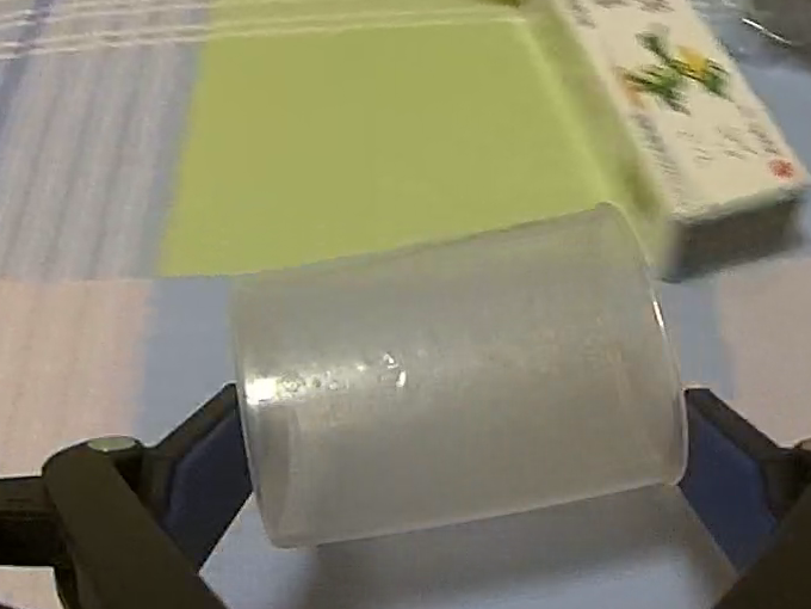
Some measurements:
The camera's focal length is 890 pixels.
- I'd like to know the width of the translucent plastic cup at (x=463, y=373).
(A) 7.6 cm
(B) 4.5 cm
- B
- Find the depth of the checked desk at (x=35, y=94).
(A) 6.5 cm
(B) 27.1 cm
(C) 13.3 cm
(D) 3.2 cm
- B
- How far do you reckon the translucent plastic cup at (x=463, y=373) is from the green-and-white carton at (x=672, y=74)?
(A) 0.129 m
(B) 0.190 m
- A
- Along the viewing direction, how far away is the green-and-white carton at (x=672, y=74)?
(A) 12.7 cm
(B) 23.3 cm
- B
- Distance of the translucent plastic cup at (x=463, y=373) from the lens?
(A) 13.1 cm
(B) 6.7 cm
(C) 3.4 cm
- A
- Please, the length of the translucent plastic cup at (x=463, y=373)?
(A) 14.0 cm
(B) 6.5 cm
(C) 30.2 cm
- B
